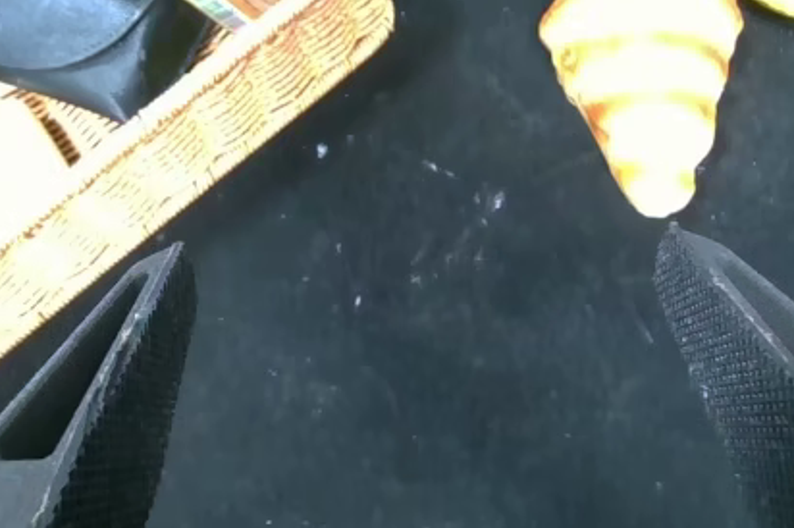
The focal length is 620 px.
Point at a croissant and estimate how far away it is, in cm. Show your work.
Location: (642, 22)
Edges: (550, 48), (722, 91)
Size in pixels = √((722 − 550)² + (91 − 48)²) = 177 px
True size ≈ 7.6 cm
Distance from the camera = focal length × true size / size in pixels = 620 × 7.6 / 177 = 26.6 cm
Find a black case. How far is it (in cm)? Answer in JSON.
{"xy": [68, 29], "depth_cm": 28.1}
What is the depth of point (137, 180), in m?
0.273
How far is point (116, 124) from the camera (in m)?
0.319
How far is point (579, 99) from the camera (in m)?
0.288
